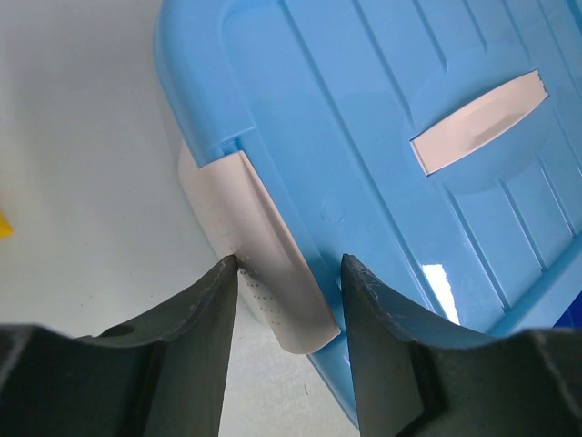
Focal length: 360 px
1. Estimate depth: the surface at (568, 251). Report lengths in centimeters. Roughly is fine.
22 centimeters
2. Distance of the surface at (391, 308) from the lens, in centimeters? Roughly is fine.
9 centimeters
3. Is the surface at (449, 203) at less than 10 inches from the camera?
yep
